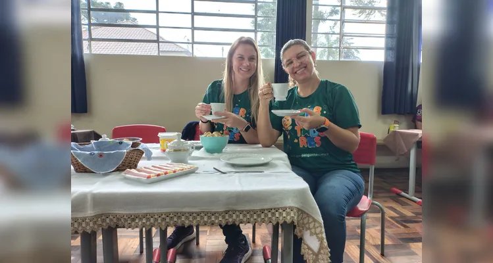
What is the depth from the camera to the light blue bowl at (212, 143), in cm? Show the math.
Opposite edges: (200, 140), (228, 141)
True span across the view ≈ 12.9 cm
Apparent span = sqrt((228 - 200)^2 + (141 - 140)^2) = 28 px
Focal length ≈ 280 px
Depth = focal length * true span / apparent span = 280 * 12.9 / 28 = 129.0 cm
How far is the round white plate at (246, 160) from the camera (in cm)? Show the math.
Opposite edges: (220, 159), (272, 159)
True span across the view ≈ 20.0 cm
Apparent span = 272 - 220 = 52 px
Depth = focal length * true span / apparent span = 280 * 20.0 / 52 = 107.7 cm
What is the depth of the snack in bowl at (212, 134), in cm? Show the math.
Opposite edges: (202, 135), (223, 135)
True span across the view ≈ 10.0 cm
Apparent span = 223 - 202 = 21 px
Depth = focal length * true span / apparent span = 280 * 10.0 / 21 = 133.3 cm
